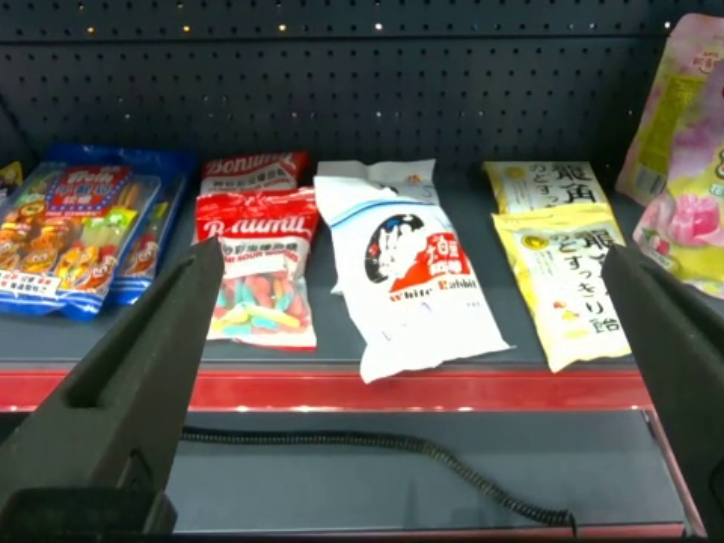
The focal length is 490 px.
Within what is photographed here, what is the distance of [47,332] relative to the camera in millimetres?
419

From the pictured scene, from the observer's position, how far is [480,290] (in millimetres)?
418

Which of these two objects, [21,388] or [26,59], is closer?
[21,388]

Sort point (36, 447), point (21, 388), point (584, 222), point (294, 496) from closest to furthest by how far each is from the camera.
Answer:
point (36, 447) → point (21, 388) → point (584, 222) → point (294, 496)

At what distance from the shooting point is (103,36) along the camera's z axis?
0.476 m

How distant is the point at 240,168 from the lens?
0.540 meters

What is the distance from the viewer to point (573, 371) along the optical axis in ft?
1.287

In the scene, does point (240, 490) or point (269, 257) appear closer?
point (269, 257)

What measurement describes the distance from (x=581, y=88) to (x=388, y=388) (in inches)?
14.13

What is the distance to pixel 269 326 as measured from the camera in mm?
410

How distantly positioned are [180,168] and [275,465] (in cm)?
41.0

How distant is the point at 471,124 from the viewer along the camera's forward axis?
1.737 feet

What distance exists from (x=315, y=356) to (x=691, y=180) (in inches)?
13.95

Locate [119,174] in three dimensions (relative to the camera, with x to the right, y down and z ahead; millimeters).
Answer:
(-247, -99, 515)

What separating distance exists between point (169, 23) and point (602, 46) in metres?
0.407

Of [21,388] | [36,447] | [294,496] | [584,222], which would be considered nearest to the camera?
[36,447]

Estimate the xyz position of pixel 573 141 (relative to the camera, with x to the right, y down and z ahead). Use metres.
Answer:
(0.233, -0.143, 0.540)

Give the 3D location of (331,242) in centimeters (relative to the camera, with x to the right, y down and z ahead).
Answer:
(-3.0, -2.8, 48.3)

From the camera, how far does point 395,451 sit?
0.691 metres

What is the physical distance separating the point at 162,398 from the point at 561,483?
699mm

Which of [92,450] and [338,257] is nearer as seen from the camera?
[92,450]

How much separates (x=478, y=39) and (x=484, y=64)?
25mm

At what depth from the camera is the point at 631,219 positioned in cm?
50.7
